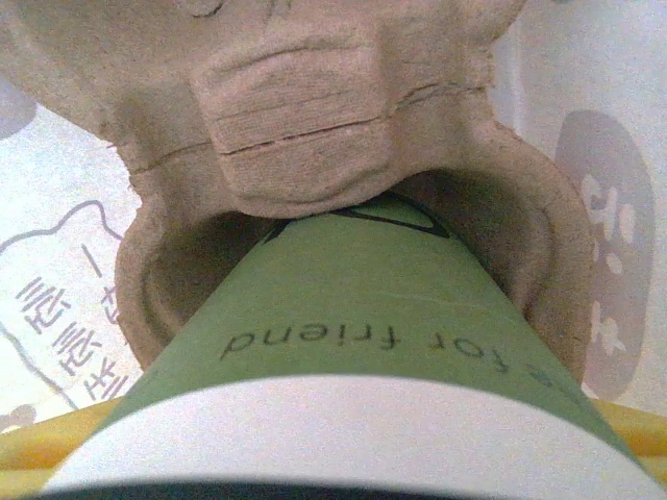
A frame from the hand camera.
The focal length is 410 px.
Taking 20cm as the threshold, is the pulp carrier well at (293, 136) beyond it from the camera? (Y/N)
N
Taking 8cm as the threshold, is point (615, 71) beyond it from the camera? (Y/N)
Y
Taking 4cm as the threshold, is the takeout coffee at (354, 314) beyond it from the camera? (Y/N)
Y
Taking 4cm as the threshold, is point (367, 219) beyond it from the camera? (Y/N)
Y
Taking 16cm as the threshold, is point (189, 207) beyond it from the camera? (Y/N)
N
